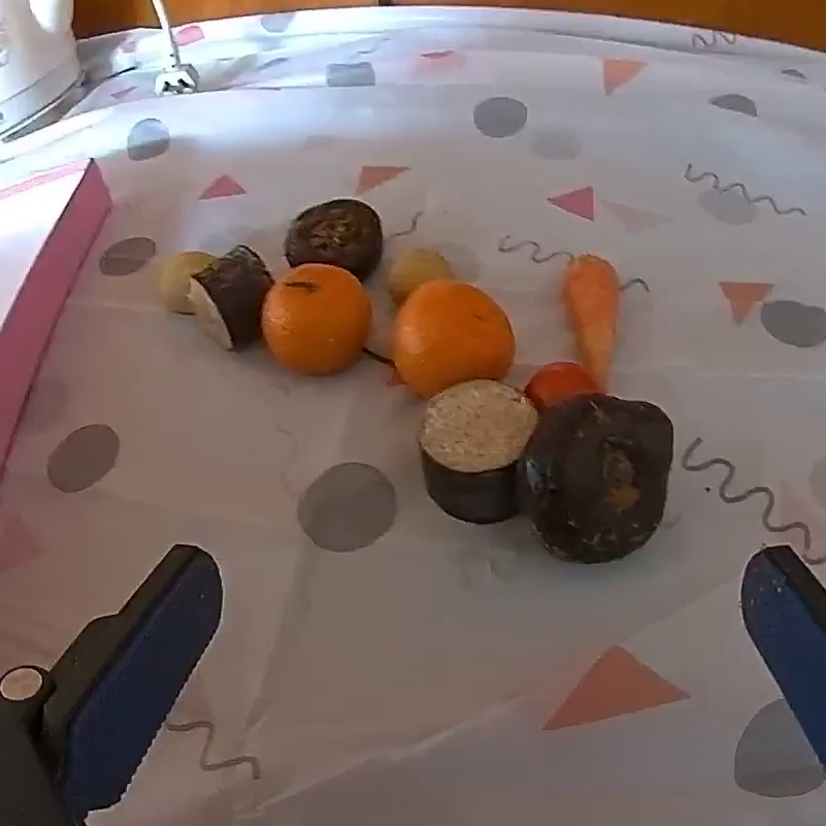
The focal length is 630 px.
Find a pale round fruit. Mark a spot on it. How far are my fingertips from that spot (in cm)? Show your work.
Where the fingertips would meet: at (486, 534), depth ≈ 12.9 cm
Pale round fruit: at (404, 267), depth ≈ 23.5 cm
Forward = object depth - fingertip depth = 23.5 - 12.9 = 10.6 cm
Right of the fingertips ≈ -3.0 cm
Down from the fingertips ≈ -7.1 cm
Straight-line distance = √(forward² + right² + down²) = √(10.6² + (-3.0)² + (-7.1)²) = 13.1 cm
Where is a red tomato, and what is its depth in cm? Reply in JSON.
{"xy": [565, 373], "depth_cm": 19.1}
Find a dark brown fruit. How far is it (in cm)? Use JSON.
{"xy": [341, 234], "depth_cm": 24.6}
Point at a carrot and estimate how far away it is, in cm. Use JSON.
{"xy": [588, 281], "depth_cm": 23.3}
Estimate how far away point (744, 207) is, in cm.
29.3
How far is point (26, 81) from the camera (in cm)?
38.7
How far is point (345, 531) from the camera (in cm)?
17.7
